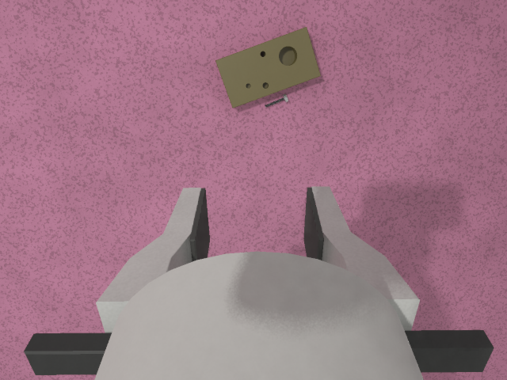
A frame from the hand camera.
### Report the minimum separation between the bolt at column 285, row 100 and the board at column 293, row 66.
~0.5cm

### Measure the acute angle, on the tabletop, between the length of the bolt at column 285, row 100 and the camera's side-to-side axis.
~22 degrees

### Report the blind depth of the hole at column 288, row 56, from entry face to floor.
~1.2cm

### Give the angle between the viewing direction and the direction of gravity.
~17 degrees

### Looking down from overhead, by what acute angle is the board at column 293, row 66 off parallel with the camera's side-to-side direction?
~19 degrees

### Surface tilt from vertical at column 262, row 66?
~90 degrees

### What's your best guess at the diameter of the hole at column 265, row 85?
~0.5cm

